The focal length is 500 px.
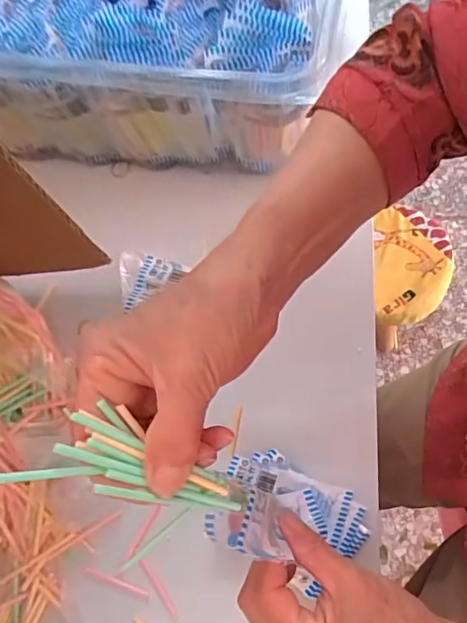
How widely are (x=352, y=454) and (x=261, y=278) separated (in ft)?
0.69

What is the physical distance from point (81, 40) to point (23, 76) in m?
0.06

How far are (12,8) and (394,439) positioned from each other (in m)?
0.53

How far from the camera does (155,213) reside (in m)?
0.62

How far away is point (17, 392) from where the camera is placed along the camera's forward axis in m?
0.46

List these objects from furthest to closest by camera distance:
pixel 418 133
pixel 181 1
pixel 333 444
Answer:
pixel 181 1
pixel 333 444
pixel 418 133

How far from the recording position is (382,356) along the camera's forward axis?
3.640ft

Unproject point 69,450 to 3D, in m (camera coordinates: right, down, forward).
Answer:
(-0.063, 0.063, 0.223)

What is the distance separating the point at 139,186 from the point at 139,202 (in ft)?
0.06

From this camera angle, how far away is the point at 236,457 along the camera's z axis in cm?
40.0

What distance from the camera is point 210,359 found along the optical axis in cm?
23.2

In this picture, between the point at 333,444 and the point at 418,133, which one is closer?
the point at 418,133

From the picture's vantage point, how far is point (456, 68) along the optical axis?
0.982 feet

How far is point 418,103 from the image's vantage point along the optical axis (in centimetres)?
30.4

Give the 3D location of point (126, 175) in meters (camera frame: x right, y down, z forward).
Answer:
(-0.089, -0.118, 0.588)

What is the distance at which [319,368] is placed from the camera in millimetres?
429

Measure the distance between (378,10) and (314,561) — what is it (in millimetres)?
1802

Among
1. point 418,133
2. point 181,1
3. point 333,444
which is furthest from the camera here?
point 181,1

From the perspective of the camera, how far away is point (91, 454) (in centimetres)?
22.6

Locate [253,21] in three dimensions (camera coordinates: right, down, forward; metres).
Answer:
(0.030, -0.208, 0.449)

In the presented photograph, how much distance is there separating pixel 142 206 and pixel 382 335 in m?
0.70

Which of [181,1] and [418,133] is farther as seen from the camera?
[181,1]
